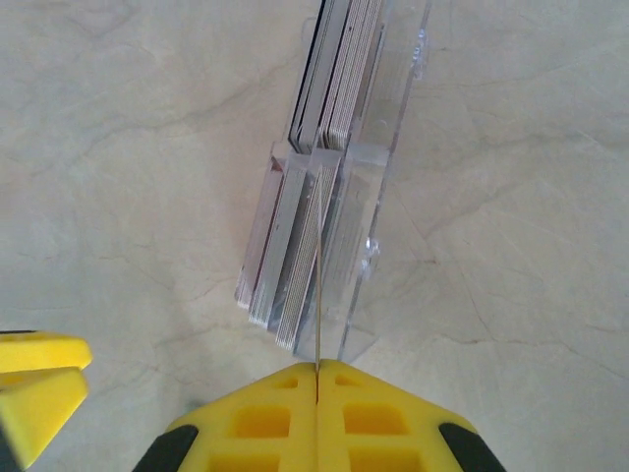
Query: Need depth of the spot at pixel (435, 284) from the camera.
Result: Its depth is about 247 millimeters.
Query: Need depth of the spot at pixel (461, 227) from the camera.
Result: Its depth is about 244 millimeters.
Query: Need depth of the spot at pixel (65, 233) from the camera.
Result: Its depth is about 368 millimeters.
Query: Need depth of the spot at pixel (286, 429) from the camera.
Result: Its depth is about 72 millimeters.
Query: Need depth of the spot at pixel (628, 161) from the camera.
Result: Its depth is about 216 millimeters.
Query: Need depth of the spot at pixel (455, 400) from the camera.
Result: Its depth is about 237 millimeters.
